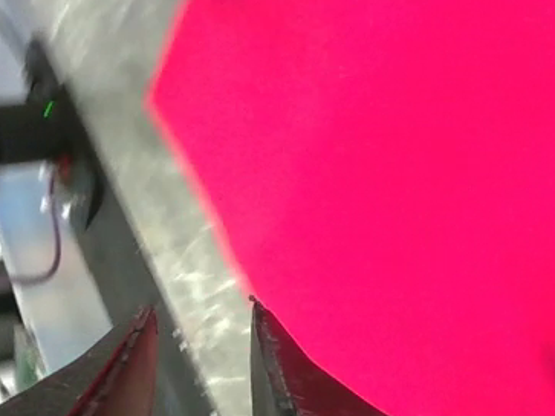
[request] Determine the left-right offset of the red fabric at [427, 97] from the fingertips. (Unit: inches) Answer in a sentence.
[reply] The sideways correction needed to align the end effector with the red fabric at [427, 97] is 2.7 in to the right.
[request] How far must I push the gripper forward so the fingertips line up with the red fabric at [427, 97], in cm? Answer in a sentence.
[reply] The gripper's remaining advance to be level with the red fabric at [427, 97] is 7.7 cm.
